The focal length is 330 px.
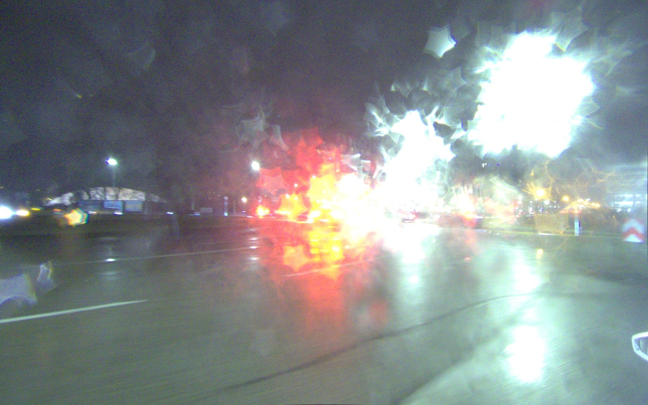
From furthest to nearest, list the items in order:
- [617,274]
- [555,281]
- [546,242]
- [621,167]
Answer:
1. [546,242]
2. [621,167]
3. [617,274]
4. [555,281]

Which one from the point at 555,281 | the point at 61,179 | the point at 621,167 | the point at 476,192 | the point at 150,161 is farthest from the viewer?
the point at 476,192

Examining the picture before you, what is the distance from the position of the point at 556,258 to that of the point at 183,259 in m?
10.2

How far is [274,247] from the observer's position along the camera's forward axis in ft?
35.8

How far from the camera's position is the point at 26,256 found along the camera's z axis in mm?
8540

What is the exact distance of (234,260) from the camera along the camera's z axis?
839cm

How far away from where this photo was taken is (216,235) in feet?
47.1

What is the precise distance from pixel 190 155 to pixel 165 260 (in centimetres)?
6759

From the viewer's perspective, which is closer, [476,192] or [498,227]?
[498,227]

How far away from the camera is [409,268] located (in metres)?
7.96

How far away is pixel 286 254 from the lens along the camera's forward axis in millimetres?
9549

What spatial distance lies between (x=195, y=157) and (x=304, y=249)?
219 ft

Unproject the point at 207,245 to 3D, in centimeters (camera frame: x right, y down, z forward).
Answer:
(-399, 131, 1116)

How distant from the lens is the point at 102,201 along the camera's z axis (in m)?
65.2

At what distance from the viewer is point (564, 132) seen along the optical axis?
17.6 metres

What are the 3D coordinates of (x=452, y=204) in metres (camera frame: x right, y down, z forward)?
(17.11, -0.02, 45.19)

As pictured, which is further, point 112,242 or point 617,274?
point 112,242

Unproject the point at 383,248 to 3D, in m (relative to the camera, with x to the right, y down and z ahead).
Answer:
(1.94, 1.42, 11.34)

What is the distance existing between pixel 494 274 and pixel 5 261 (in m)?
11.3

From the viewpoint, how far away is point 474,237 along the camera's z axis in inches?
647

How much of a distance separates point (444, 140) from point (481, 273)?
40714mm

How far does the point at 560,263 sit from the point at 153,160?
23.6m

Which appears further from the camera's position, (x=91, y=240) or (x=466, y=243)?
(x=466, y=243)
